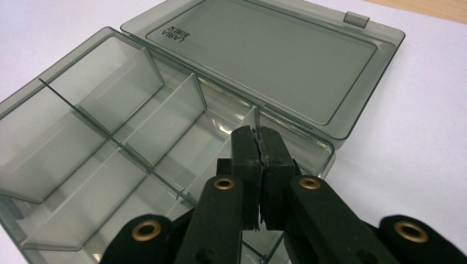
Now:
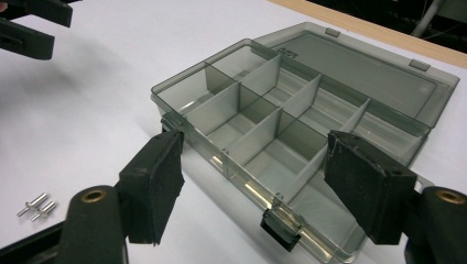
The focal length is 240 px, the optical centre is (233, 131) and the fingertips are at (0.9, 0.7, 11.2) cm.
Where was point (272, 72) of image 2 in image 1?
[147, 69]
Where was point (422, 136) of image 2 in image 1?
[328, 156]
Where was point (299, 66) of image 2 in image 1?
[170, 61]
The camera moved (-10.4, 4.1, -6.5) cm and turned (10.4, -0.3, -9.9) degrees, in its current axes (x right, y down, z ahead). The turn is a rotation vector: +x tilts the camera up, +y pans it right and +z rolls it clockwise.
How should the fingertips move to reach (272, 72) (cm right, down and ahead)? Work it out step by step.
Same point in image 1: (147, 69)
Lens distortion: small
Without the rotation = (147, 69) rotated by (-10.4, 0.3, 9.9) degrees = (159, 101)
Parallax in x = 159 − 272 = -113 px
Pixels from centre = 159 − 233 = -74 px
Depth = (focal length × move right − pixels from centre × move ahead) ÷ parallax = (240 × (-10.4) − (-74) × (-6.5)) ÷ (-113) = (-2496 − 481) ÷ (-113) = -2977 ÷ (-113) = 26.3 cm
Right of the camera ≈ 4.4 cm
Down from the camera ≈ -6.6 cm
Offset = (right, down, depth) − fingertips = (4.4, -6.6, 26.3) − (0.9, 0.7, 11.2) = (3.5, -7.3, 15.1) cm
Between the fingers? no
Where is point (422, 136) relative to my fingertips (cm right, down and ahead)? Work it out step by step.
Same point in image 1: (328, 156)
Lens distortion: small
Without the rotation = (328, 156) rotated by (-10.4, 0.3, 9.9) degrees = (324, 218)
Parallax in x = 324 − 422 = -98 px
Pixels from centre = 324 − 233 = 91 px
Depth = (focal length × move right − pixels from centre × move ahead) ÷ parallax = (240 × (-10.4) − 91 × (-6.5)) ÷ (-98) = (-2496 − (-591.5)) ÷ (-98) = -1904.5 ÷ (-98) = 19.4 cm
Right of the camera ≈ 15.4 cm
Down from the camera ≈ 0.5 cm
Offset = (right, down, depth) − fingertips = (15.4, 0.5, 19.4) − (0.9, 0.7, 11.2) = (14.5, -0.2, 8.2) cm
Between the fingers? no
